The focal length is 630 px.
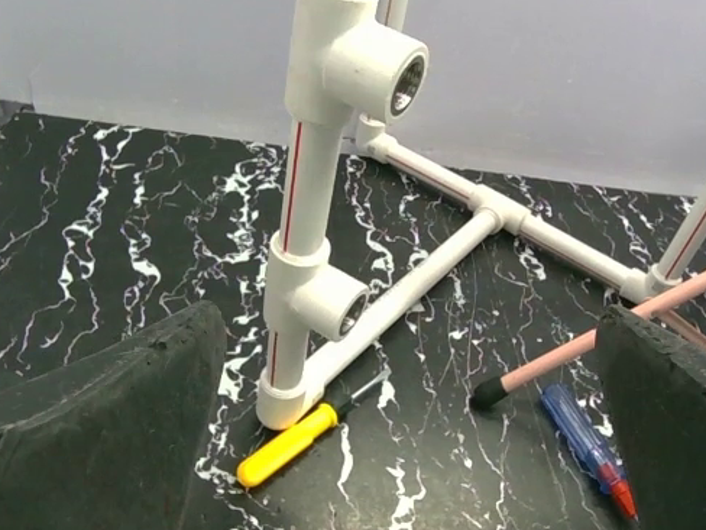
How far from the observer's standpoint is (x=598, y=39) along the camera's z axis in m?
0.723

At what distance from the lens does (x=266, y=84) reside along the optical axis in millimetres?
737

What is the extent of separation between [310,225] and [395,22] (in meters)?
0.421

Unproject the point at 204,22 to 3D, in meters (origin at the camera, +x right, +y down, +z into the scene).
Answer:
(-0.160, -0.264, 0.689)

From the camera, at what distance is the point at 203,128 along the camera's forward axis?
0.755 meters

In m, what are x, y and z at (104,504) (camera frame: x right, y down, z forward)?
(-0.037, 0.036, 0.099)

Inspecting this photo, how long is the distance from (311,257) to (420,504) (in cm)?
20.8

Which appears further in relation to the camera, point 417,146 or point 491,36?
point 417,146

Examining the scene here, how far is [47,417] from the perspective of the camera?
3.36 inches

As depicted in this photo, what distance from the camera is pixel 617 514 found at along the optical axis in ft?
1.502

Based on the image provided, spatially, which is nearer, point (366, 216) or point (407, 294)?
point (407, 294)

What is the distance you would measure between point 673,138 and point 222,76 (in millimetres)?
596

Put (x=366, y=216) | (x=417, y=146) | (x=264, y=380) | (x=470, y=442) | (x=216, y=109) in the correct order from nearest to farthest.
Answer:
1. (x=264, y=380)
2. (x=470, y=442)
3. (x=366, y=216)
4. (x=216, y=109)
5. (x=417, y=146)

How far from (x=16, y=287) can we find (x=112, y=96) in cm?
29.3

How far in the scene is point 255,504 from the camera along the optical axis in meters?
0.428

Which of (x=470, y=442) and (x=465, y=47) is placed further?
(x=465, y=47)

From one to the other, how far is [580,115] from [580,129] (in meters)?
0.022

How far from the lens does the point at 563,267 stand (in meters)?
0.674

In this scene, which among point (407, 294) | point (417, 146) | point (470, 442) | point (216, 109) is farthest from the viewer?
point (417, 146)

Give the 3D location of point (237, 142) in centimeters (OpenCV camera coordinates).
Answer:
(-13.4, -14.5, 75.2)

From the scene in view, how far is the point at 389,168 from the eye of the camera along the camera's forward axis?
765 mm

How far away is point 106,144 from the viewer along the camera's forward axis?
0.702 meters

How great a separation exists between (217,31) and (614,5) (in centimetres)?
45.8
